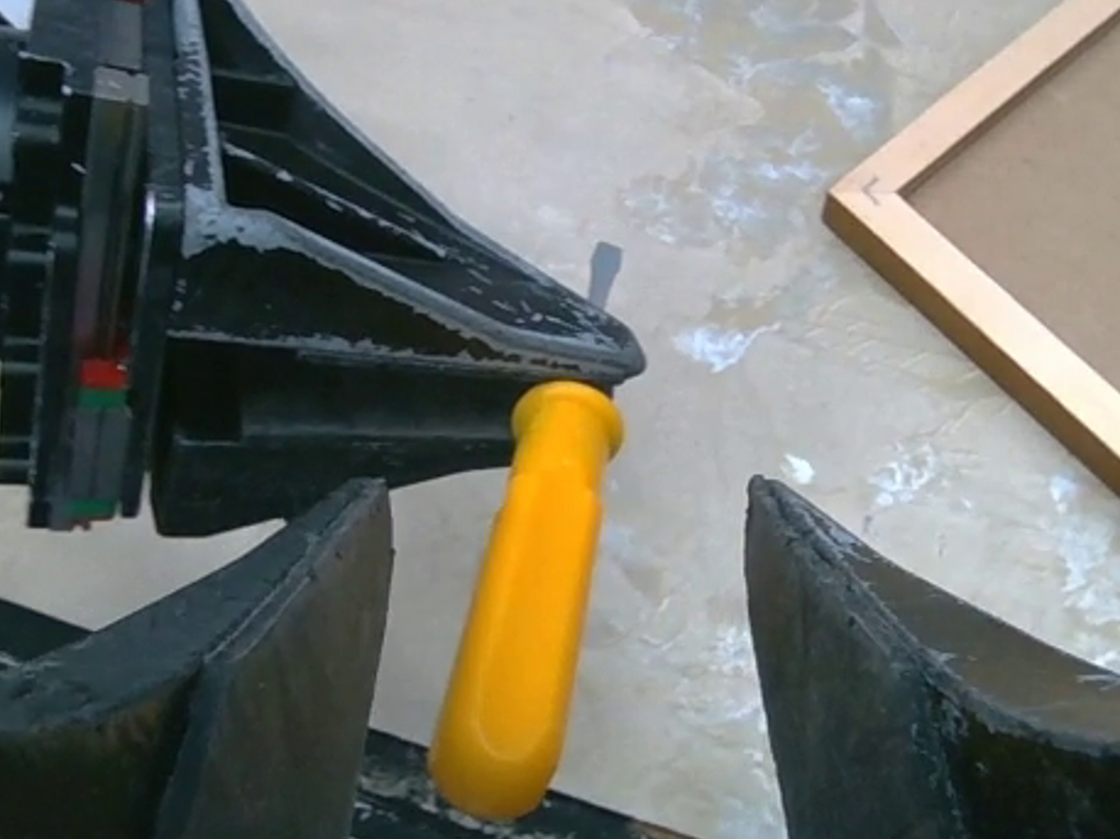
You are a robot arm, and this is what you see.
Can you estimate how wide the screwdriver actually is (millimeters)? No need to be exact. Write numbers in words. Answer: Fifteen millimetres
